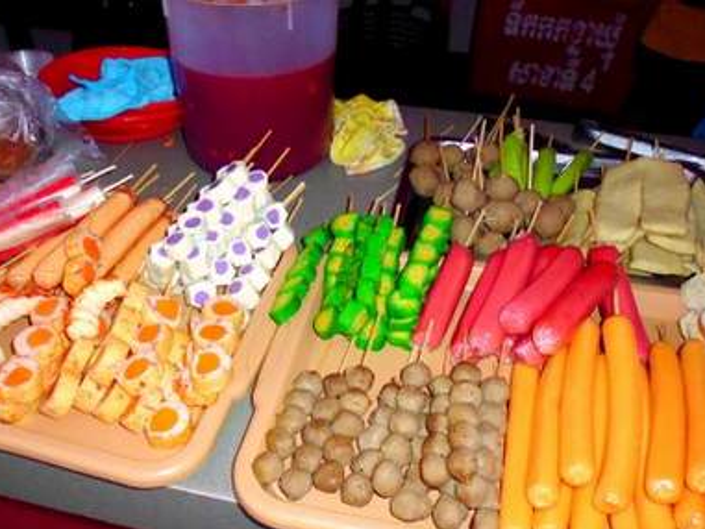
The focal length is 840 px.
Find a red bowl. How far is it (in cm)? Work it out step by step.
Pixel: (124, 121)
Endpoints: (56, 58), (169, 132)
Size in the image = √((169 − 56)² + (132 − 58)²) = 135 px
True size ≈ 15.3 cm
Depth = focal length × true size ÷ size in the image = 840 × 15.3 ÷ 135 = 95.2 cm
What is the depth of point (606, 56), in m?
1.291
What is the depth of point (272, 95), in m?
0.802
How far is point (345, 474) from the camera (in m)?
0.624
